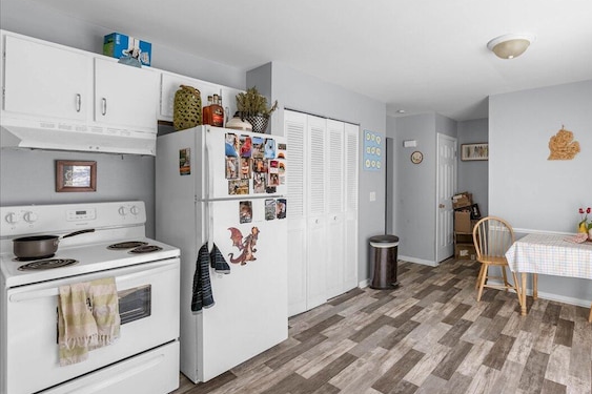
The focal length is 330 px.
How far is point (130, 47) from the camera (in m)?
2.365
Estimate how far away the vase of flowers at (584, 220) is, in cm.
354.1
